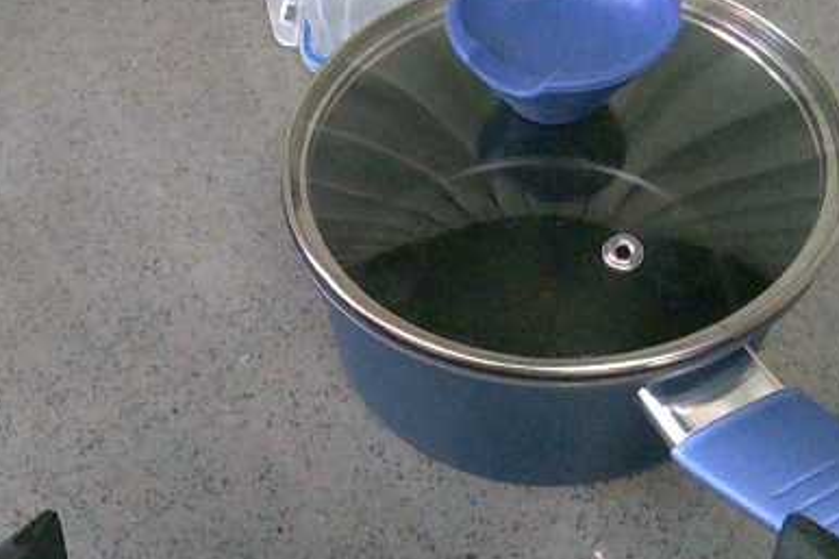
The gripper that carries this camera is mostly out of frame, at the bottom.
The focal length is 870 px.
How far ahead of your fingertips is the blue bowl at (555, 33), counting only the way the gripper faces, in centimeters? 17.2 centimeters.
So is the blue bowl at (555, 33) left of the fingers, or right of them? Right.
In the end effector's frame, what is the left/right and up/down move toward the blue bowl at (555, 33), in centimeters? 5.3 centimeters right / 2.5 centimeters up.
